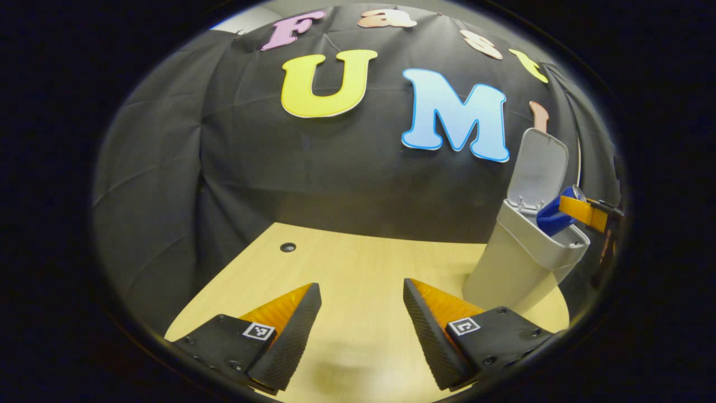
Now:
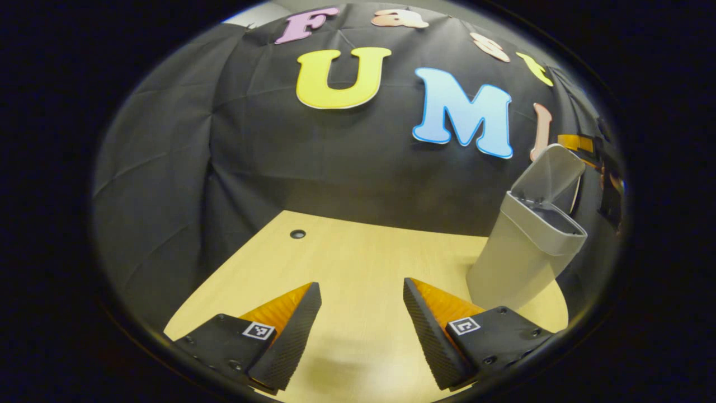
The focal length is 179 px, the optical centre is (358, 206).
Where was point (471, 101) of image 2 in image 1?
[463, 102]
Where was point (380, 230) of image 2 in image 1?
[372, 241]
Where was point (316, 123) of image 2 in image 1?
[303, 132]
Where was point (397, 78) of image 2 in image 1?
[384, 81]
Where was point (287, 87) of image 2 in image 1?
[273, 95]
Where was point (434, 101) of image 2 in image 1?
[424, 104]
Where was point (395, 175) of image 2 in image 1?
[386, 184]
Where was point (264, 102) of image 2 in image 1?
[250, 112]
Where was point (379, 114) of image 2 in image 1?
[367, 120]
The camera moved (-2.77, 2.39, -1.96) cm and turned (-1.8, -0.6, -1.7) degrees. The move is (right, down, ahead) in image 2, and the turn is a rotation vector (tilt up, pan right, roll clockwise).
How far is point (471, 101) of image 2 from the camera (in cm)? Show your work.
Match in image 1: (463, 102)
Lens distortion: too large to triangulate
Depth by eye ~ 41.6 cm
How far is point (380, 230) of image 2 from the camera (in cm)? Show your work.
Match in image 1: (372, 241)
Lens distortion: small
Without the rotation = (372, 241) rotated by (1.8, 0.6, 1.7) degrees = (373, 236)
Parallax in x = 373 - 380 = -7 px, too small to triangulate
Depth by eye ~ 69.2 cm
